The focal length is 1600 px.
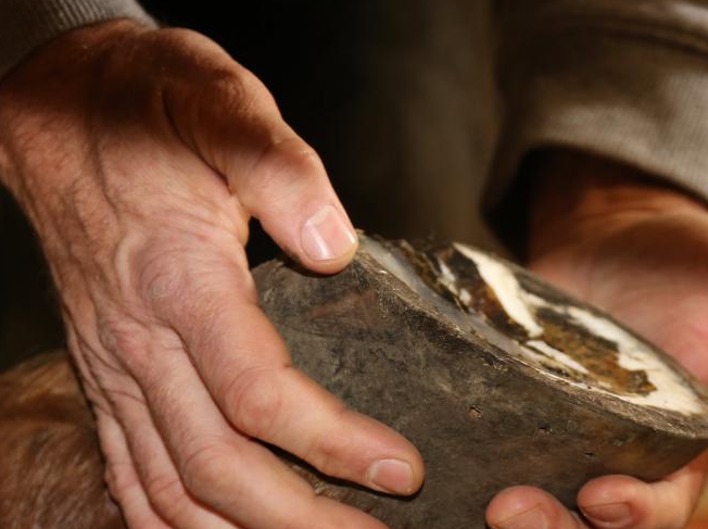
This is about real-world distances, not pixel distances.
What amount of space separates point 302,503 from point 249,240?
8 centimetres

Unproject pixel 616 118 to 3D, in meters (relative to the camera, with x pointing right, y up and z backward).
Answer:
(0.10, 0.05, -0.58)

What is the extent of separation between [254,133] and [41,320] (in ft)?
0.42

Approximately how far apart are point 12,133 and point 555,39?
0.59 ft

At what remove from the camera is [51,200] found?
52 cm

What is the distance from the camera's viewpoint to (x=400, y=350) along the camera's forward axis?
435 mm

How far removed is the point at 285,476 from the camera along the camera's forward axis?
0.47 m

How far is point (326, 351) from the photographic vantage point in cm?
45

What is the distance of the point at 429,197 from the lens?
0.52 meters

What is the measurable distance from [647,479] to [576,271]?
0.14m

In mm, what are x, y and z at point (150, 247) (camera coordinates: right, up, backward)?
(-61, 5, -488)

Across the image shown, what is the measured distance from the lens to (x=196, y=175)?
0.48 m

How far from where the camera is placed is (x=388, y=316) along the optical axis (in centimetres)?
43

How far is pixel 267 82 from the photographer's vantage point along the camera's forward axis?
46 centimetres

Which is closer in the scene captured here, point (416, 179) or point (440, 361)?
point (440, 361)

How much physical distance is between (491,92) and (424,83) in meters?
0.02

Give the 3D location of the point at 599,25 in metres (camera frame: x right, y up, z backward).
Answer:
(0.09, 0.08, -0.55)

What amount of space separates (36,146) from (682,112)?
24 cm

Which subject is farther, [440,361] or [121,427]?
[121,427]

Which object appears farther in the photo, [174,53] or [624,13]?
[624,13]

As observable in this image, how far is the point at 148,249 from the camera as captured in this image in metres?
0.49
